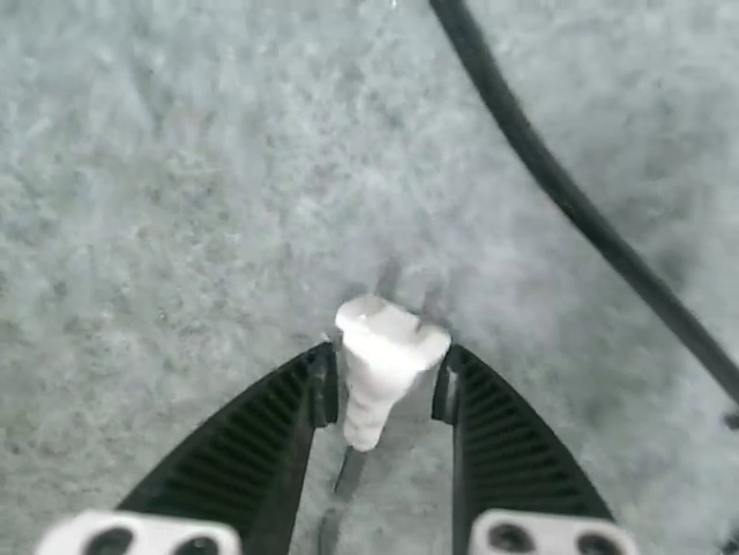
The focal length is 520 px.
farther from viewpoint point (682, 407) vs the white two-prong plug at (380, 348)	point (682, 407)
